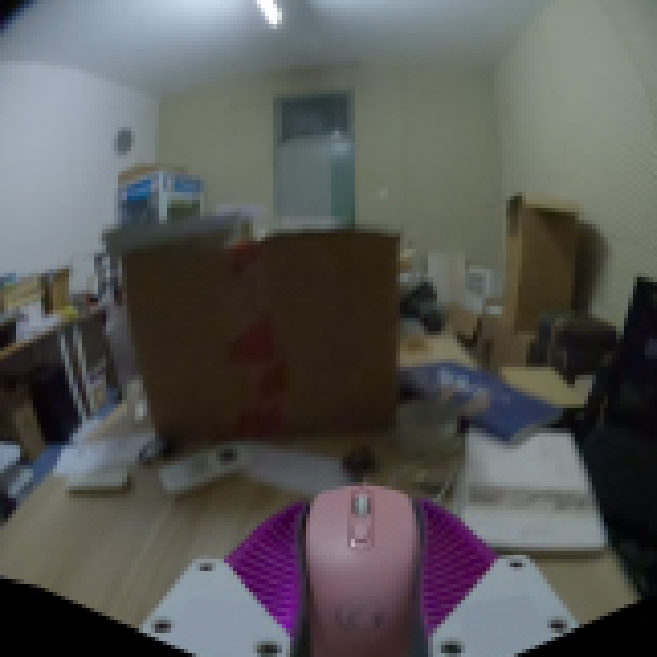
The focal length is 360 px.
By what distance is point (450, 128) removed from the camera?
3258 millimetres

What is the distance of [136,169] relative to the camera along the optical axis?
2.954 meters

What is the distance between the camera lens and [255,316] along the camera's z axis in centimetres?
49.4

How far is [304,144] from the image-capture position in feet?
11.574

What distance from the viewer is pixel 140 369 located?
507mm

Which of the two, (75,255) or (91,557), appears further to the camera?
(75,255)

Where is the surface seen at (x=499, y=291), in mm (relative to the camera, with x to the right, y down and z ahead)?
(1640, -389, 3166)

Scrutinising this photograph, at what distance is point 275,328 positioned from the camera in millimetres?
500

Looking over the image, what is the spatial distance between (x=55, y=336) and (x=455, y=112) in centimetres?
430.7

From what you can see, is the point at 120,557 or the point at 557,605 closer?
the point at 557,605

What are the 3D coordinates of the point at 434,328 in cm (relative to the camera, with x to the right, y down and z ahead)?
(32.9, -0.4, 108.2)

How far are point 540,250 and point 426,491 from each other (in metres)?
1.853

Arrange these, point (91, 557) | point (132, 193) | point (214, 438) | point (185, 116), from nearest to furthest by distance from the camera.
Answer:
point (91, 557) < point (214, 438) < point (132, 193) < point (185, 116)

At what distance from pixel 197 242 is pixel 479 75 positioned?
4241 mm

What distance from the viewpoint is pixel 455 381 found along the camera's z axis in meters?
0.653

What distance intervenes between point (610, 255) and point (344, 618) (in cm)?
217.3

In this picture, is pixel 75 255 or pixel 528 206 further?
pixel 75 255

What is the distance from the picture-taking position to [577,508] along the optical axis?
11.89 inches

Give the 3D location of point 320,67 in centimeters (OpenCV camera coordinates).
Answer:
(-16.4, -303.7, 327.4)

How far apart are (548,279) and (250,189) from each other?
3128 mm

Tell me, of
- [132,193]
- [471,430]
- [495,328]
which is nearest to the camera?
[471,430]

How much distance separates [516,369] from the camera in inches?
57.74

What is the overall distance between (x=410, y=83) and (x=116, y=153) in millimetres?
3232
